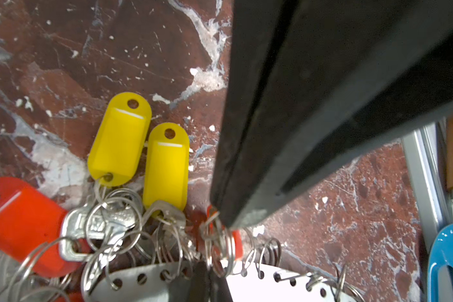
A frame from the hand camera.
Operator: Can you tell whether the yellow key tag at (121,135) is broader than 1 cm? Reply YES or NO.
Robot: YES
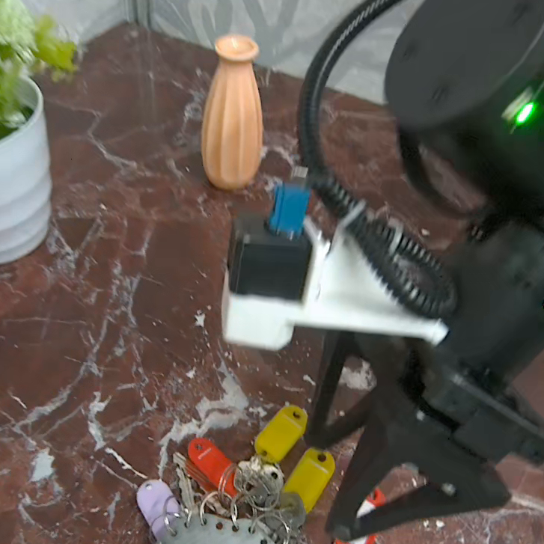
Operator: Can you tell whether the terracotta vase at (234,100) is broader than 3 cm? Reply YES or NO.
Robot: YES
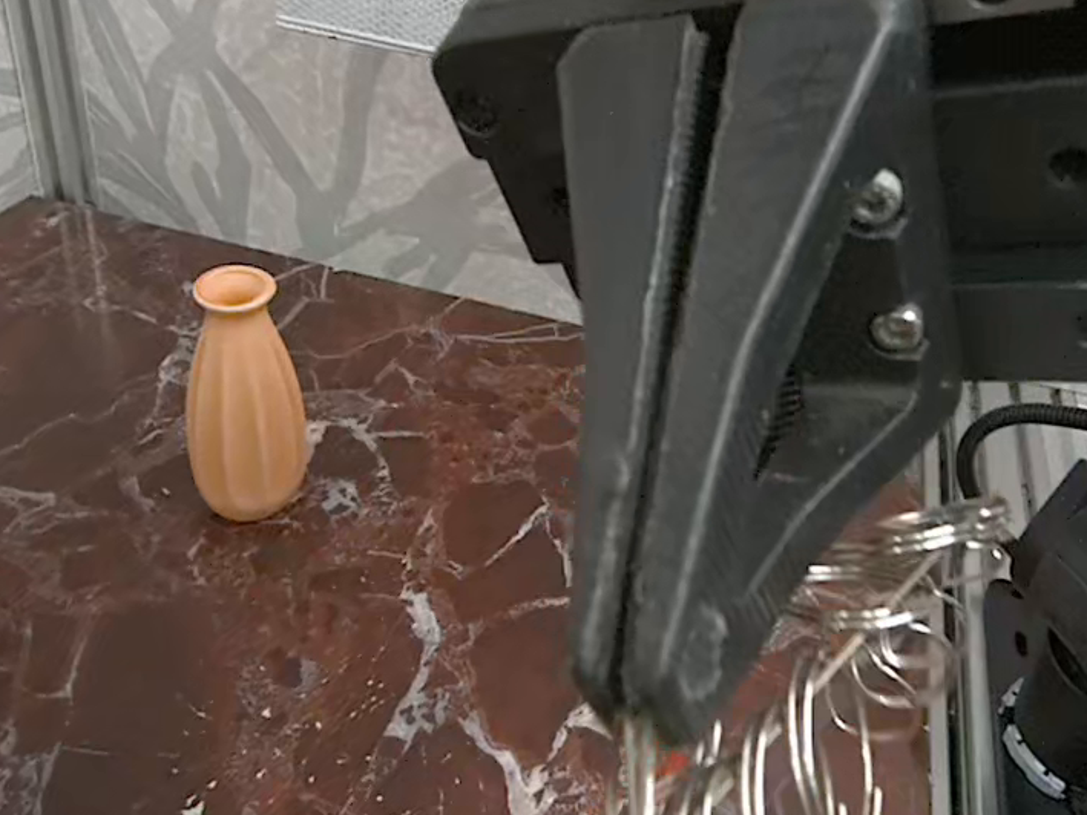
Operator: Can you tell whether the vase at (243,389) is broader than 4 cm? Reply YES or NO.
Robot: YES
